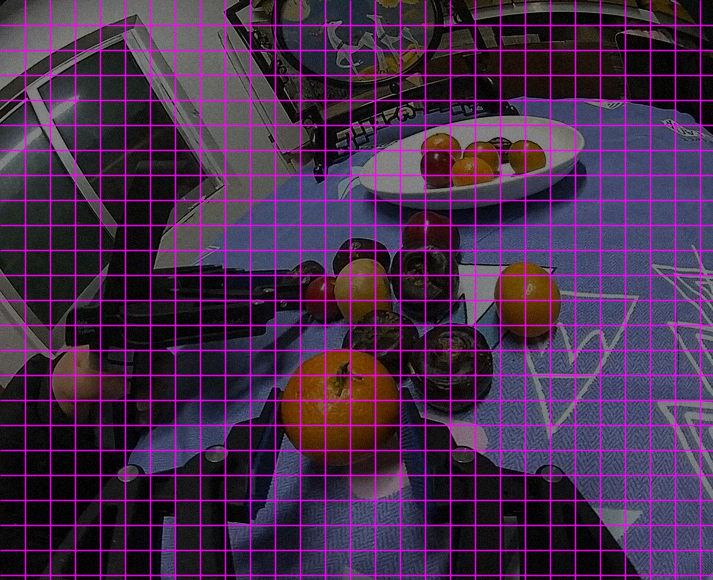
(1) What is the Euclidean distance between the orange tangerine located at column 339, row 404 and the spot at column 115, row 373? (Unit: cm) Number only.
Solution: 15.9
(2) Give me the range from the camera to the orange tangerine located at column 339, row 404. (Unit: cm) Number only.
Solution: 9.7
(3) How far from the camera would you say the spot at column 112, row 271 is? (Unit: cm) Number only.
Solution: 13.0
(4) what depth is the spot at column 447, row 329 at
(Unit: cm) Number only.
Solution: 14.3
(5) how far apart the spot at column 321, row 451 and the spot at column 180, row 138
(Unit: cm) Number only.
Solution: 157.1
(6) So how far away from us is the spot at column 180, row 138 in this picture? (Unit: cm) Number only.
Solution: 117.4
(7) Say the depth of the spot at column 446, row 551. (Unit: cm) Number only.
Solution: 8.0
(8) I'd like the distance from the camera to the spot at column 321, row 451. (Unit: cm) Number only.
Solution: 9.4
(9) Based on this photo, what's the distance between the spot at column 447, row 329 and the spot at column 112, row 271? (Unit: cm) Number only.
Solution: 18.0
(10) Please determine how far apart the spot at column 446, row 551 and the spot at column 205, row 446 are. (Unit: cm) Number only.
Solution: 15.3
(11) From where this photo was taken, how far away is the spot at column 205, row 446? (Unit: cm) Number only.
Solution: 16.0
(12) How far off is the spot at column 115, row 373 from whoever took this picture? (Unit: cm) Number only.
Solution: 14.8
